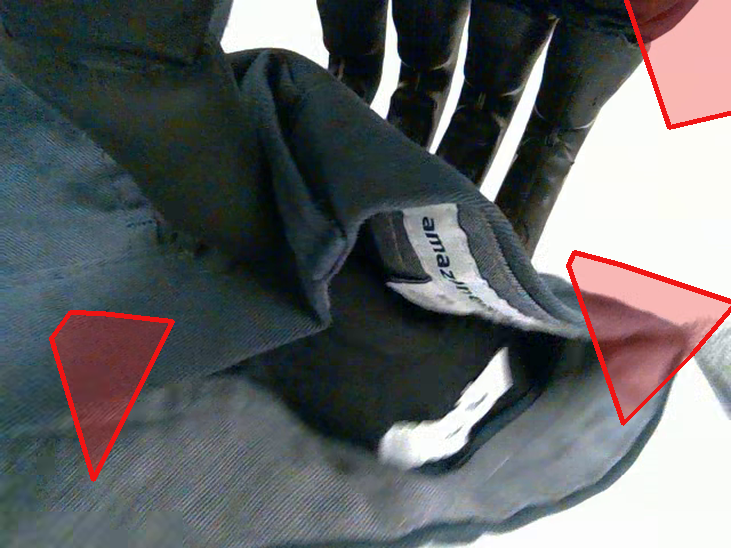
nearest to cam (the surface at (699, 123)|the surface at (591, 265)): surface at (591, 265)
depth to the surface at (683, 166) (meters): 0.512
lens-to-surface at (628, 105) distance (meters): 0.517
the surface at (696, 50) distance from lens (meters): 0.476
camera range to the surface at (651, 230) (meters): 0.511
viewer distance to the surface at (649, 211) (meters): 0.513
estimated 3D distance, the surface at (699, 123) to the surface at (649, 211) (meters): 0.109
